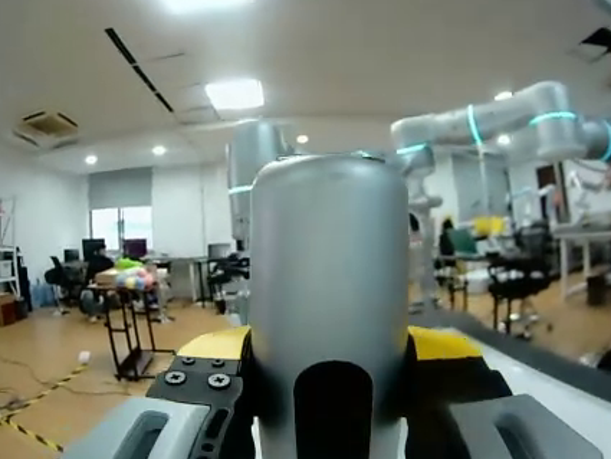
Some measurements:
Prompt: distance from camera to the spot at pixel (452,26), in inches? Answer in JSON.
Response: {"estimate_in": 76.7}

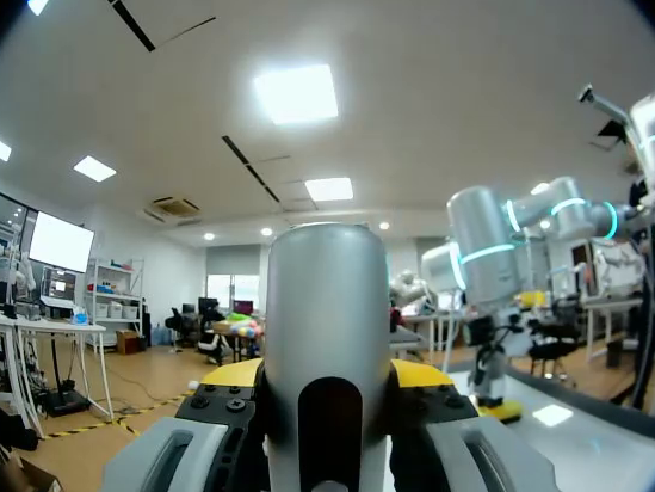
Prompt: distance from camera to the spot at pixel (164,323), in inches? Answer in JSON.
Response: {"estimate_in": 172.4}

